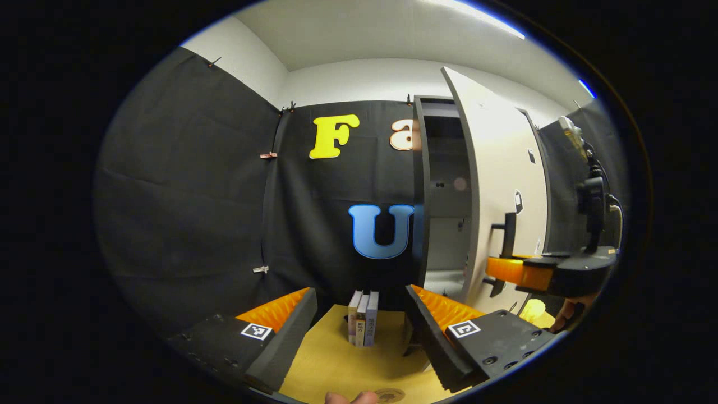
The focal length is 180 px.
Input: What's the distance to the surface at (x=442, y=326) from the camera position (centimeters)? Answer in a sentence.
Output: It's 6.9 centimetres away.
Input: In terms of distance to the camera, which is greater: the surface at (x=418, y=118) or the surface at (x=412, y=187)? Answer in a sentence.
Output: The surface at (x=412, y=187) is the farther one.
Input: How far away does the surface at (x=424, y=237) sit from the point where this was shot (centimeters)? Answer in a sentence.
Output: The surface at (x=424, y=237) sits about 38.5 centimetres away.
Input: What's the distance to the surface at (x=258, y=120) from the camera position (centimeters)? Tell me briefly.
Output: Somewhere near 82.7 centimetres.
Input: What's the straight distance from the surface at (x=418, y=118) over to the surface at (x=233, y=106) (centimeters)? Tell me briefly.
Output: About 89.3 centimetres.
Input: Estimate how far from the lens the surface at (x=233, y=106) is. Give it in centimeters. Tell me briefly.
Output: Approximately 63.1 centimetres.
